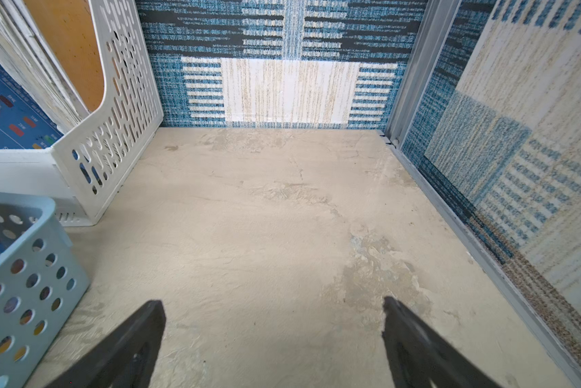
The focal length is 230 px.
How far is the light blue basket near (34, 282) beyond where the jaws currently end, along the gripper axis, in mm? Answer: 49
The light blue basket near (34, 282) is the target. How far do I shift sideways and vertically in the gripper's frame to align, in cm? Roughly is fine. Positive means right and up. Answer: [-16, -4]
